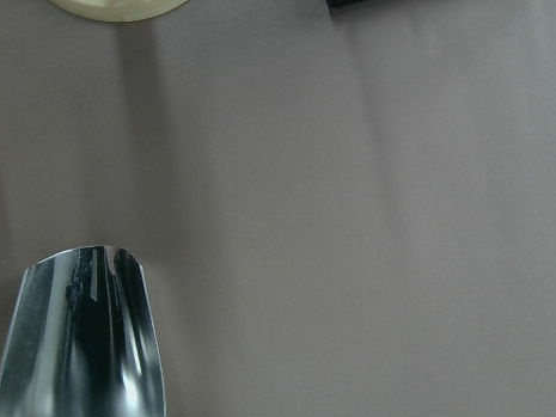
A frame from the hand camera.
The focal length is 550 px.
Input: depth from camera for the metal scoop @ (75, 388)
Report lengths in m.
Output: Roughly 0.327 m.
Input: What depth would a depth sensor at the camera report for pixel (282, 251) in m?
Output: Roughly 0.355 m.
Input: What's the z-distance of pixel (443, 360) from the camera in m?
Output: Roughly 0.348 m.
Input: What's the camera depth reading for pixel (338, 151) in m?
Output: Roughly 0.357 m.
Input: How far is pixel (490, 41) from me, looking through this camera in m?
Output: Roughly 0.358 m.
